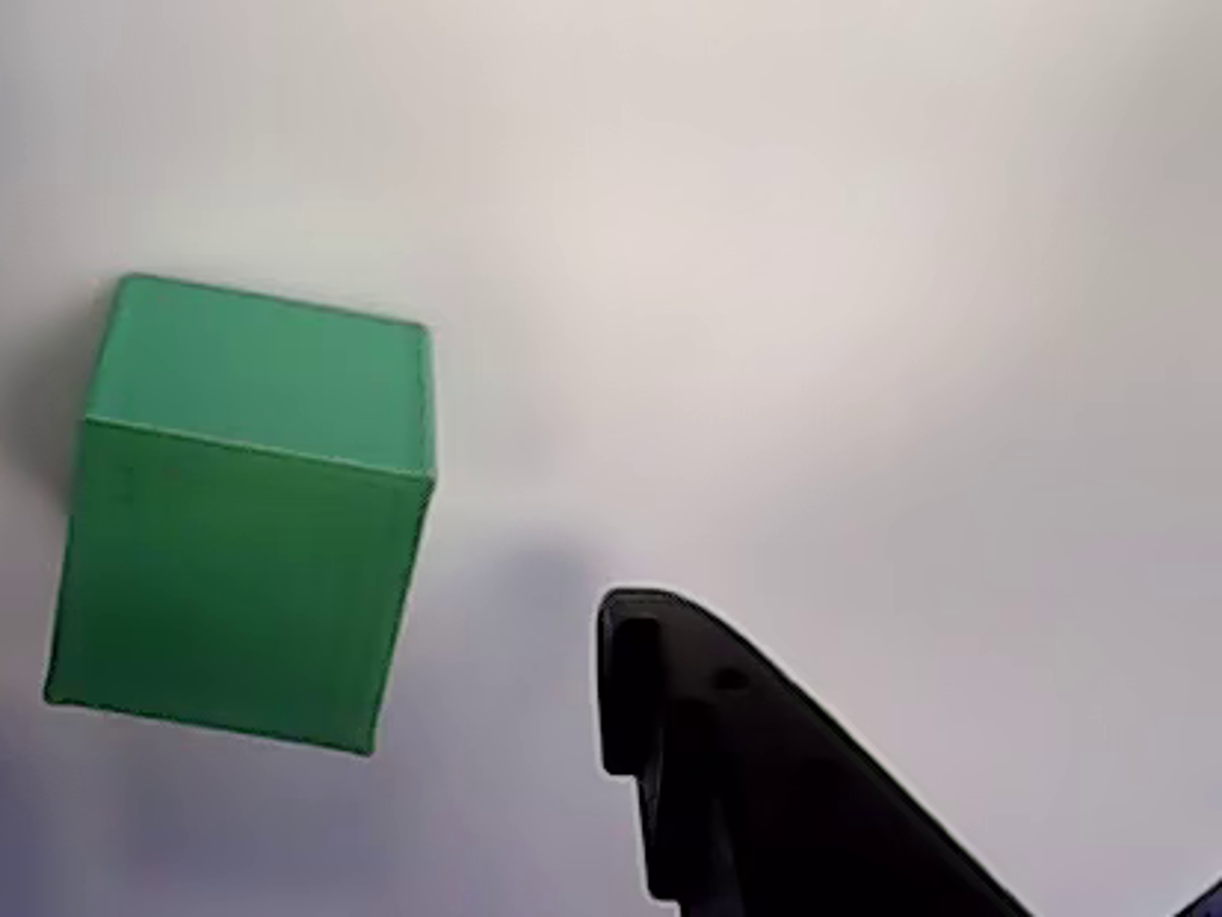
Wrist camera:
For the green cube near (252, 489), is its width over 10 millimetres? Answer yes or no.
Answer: yes
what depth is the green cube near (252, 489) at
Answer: 95 millimetres
